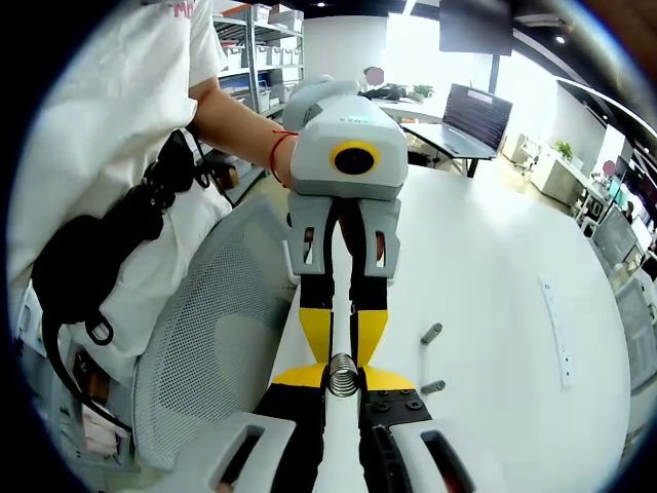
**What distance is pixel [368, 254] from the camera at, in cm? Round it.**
Pixel [368, 254] sits about 15cm away.

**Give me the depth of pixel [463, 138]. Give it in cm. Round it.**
I'd estimate 70cm.

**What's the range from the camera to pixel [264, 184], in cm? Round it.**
Estimated at 203cm.

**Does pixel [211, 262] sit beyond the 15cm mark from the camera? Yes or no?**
yes

